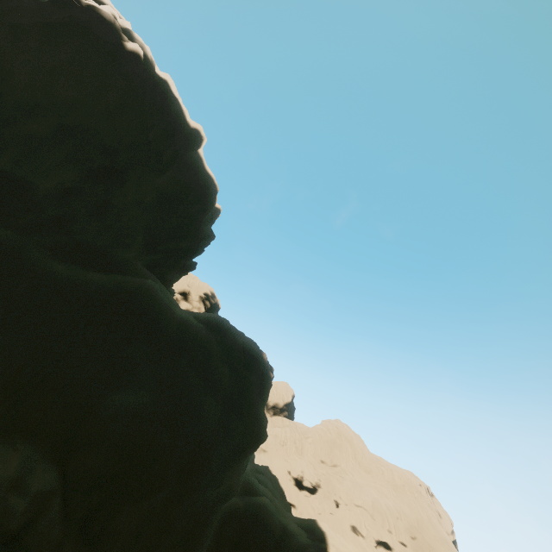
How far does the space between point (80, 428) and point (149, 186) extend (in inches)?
865

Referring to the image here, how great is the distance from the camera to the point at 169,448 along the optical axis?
1722cm

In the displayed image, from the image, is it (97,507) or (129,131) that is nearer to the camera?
(97,507)

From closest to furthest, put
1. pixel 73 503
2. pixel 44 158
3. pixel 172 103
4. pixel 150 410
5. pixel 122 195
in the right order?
pixel 73 503
pixel 150 410
pixel 44 158
pixel 122 195
pixel 172 103

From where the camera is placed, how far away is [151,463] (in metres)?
16.3

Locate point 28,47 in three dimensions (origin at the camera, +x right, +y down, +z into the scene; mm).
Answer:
(-16425, -15168, 18281)

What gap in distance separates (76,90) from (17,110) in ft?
13.7

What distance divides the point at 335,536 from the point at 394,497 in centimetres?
4085

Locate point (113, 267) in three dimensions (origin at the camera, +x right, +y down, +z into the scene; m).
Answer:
(-15.12, -0.76, 25.67)

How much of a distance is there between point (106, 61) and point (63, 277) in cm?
1661

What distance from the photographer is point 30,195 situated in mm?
21781

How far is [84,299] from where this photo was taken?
804 inches

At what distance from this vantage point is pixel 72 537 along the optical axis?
13133 millimetres

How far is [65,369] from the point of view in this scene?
18.0 metres

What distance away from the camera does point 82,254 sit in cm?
2397

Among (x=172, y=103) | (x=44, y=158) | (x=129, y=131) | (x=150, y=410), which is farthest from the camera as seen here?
(x=172, y=103)

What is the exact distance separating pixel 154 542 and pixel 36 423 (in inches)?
396

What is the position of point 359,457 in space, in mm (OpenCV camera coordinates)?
(20676, 45101, 68562)

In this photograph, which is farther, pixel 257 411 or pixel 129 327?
pixel 257 411

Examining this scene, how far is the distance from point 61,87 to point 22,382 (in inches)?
806

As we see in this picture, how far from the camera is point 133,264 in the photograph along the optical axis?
27281 millimetres

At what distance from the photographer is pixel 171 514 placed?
57.5 ft
